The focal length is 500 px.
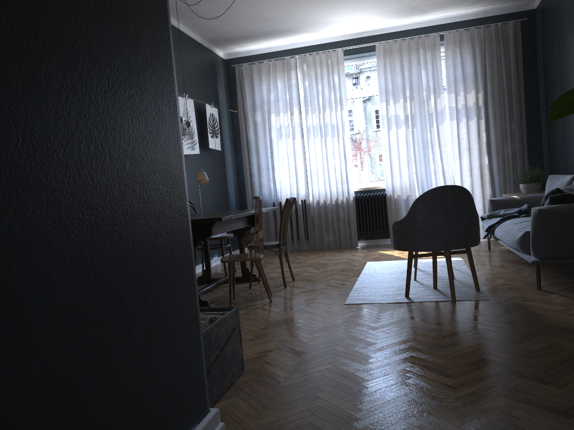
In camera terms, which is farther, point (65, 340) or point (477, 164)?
point (477, 164)

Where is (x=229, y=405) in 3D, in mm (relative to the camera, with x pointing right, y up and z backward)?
(-238, -754, -2056)

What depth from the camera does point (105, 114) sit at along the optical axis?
4.37 feet

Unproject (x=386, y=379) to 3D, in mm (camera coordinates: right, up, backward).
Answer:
(435, -687, -2173)

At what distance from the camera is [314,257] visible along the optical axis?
21.1ft

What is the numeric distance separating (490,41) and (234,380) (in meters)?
5.91

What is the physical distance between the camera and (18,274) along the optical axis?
1.00 m

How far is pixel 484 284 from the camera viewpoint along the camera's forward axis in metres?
3.90

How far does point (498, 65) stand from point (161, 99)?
5907 mm

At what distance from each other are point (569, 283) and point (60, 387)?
12.1 ft

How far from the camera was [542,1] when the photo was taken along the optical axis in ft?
20.1

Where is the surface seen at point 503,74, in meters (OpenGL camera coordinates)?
(2.79, 1.91, -6.39)

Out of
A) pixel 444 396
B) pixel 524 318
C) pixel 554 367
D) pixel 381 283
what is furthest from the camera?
pixel 381 283

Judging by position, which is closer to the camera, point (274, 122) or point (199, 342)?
point (199, 342)

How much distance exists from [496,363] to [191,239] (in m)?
1.49

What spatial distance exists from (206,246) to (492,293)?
2776 mm

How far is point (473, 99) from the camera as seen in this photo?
6539 mm

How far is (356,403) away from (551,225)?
2254 millimetres

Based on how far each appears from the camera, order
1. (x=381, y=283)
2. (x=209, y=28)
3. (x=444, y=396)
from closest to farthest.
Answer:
(x=444, y=396) → (x=381, y=283) → (x=209, y=28)

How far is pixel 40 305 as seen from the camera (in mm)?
1054

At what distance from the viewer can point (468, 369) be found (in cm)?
220

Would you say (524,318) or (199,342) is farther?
(524,318)

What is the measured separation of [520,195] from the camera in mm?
5474
